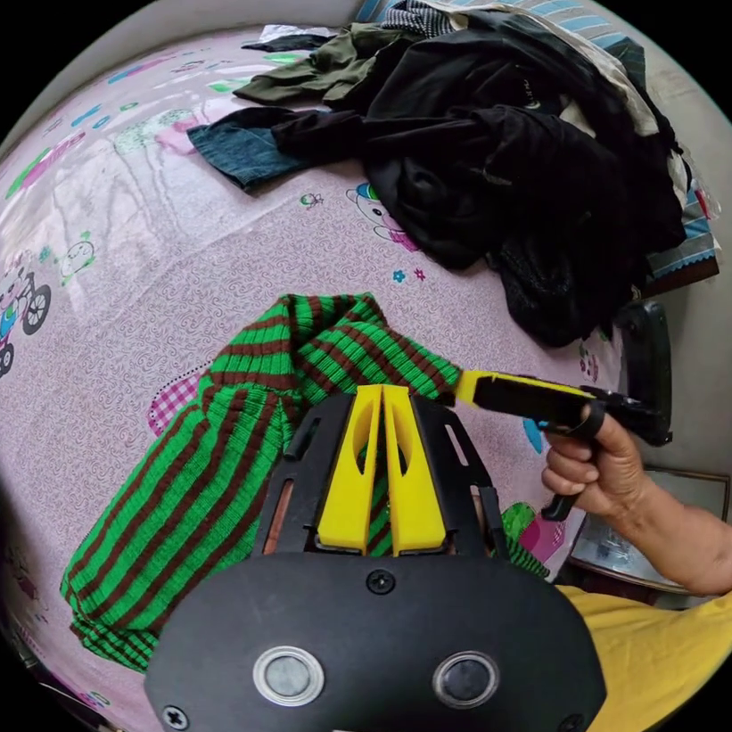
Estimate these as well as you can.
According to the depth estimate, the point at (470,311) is 0.30 m from the camera.
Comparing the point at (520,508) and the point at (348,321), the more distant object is the point at (520,508).
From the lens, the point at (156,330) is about 0.17 m away.
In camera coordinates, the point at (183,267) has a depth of 0.19 m.
